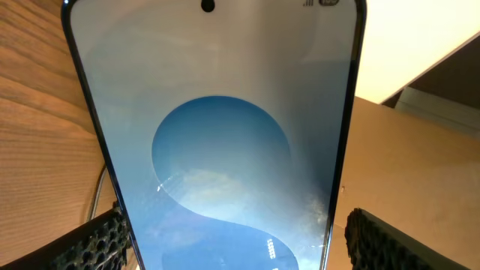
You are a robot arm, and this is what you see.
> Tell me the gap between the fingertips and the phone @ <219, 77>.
Roughly 5.7 cm.
